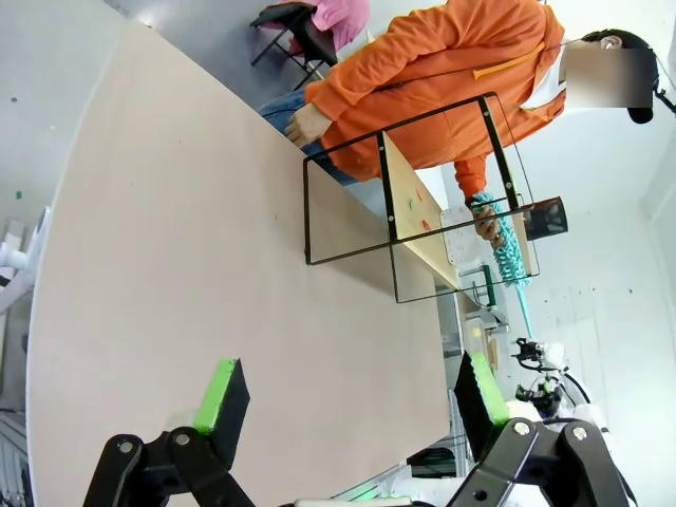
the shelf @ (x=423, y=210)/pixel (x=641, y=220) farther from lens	pixel (x=641, y=220)
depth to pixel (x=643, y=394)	253.1 cm
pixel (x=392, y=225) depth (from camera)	55.0 cm
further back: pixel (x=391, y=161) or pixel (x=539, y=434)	pixel (x=391, y=161)
